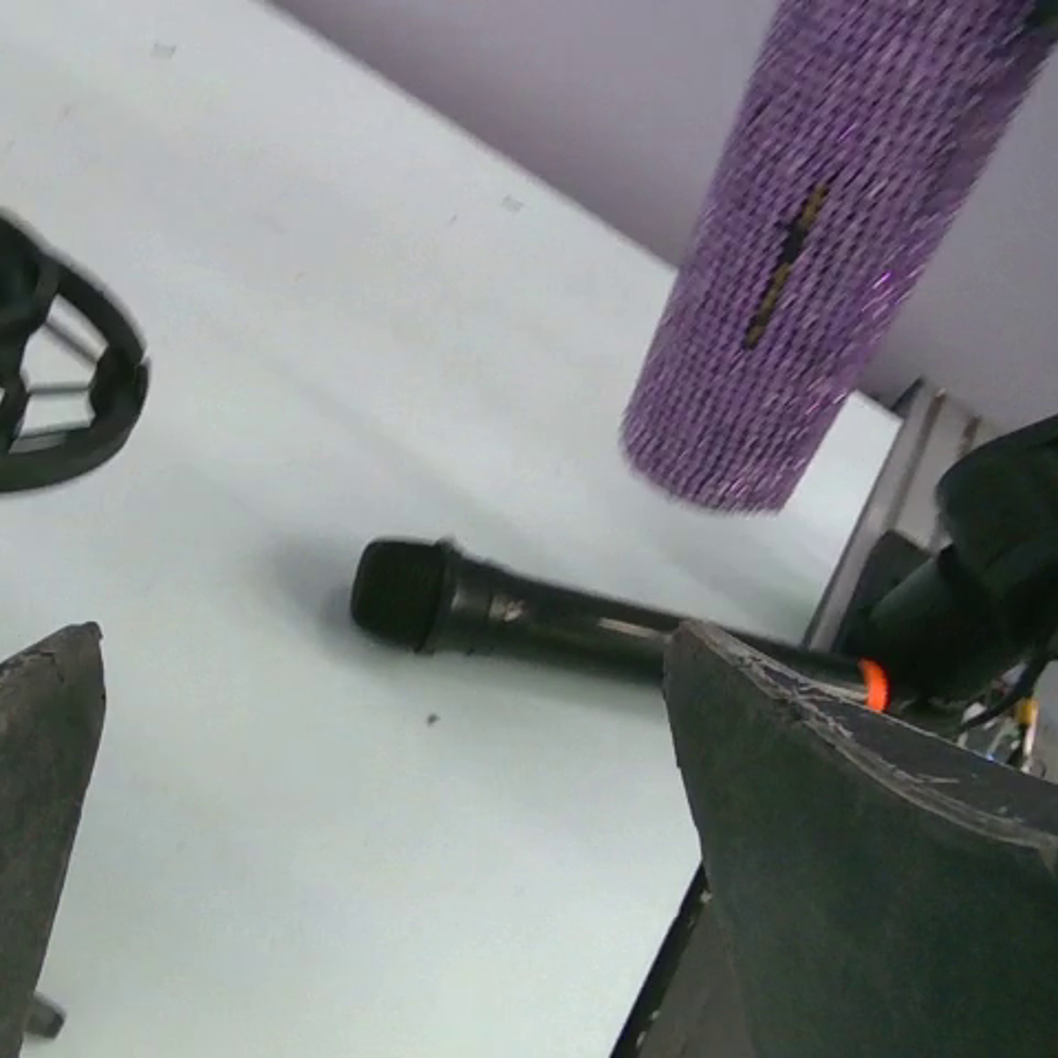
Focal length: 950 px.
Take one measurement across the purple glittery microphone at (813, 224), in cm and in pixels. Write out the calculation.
Physical size ≈ 3.6 cm
Endpoints: (719, 169), (914, 282)
Size in pixels = √((914 − 719)² + (282 − 169)²) = 225 px
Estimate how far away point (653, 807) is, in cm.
39.5
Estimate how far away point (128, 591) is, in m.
0.38
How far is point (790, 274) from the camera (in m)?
0.15
